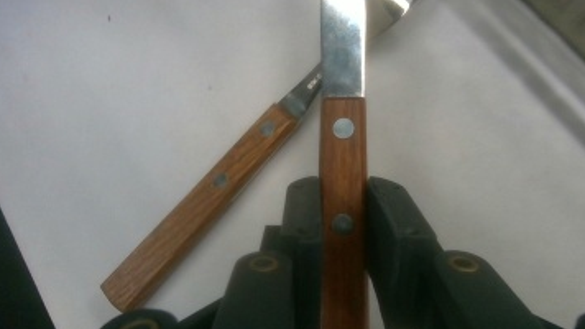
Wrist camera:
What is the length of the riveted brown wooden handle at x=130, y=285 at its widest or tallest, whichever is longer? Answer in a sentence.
It's 9.7 centimetres long.
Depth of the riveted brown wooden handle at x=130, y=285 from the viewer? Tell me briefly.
Maybe 13.3 centimetres.
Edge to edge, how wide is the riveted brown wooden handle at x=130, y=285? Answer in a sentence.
It measures about 1.4 centimetres.
